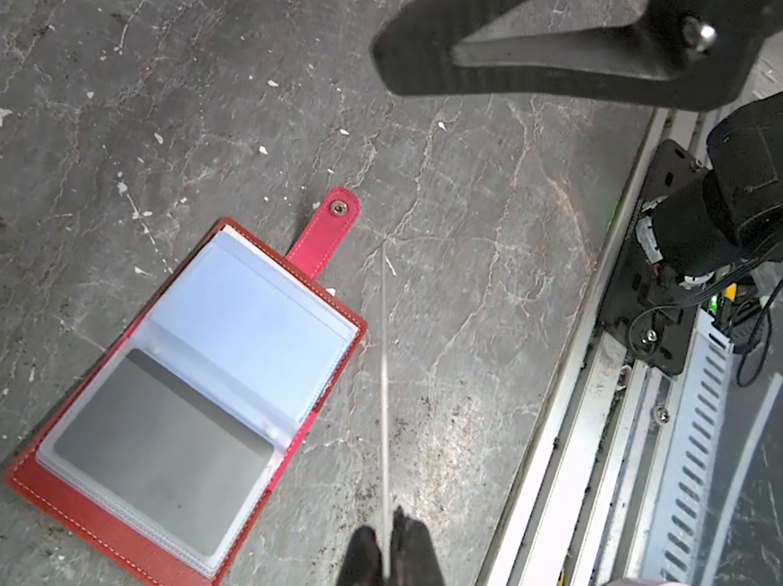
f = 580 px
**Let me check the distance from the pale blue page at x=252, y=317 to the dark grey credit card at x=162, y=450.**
approx. 0.075 metres

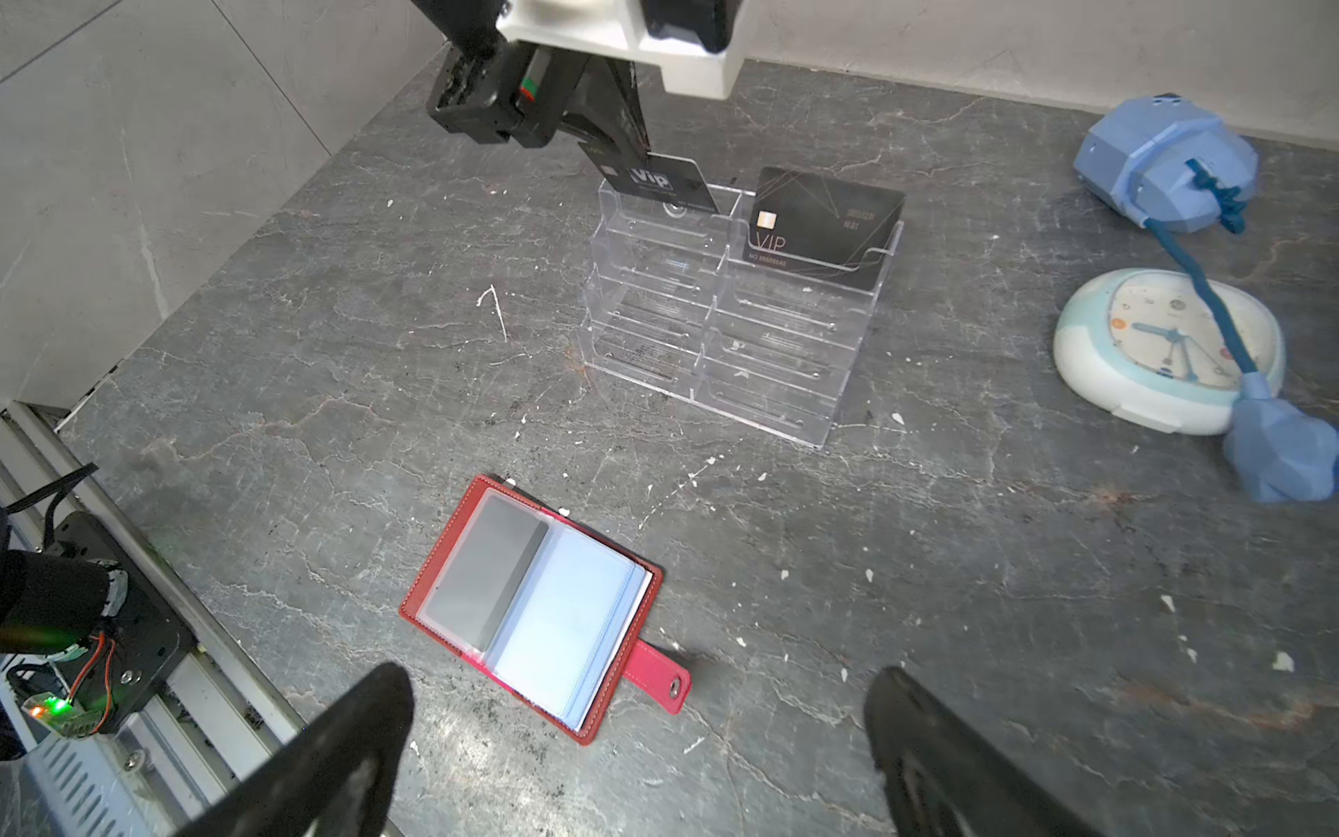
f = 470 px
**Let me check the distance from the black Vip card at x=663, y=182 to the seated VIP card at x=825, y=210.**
approx. 0.103 metres

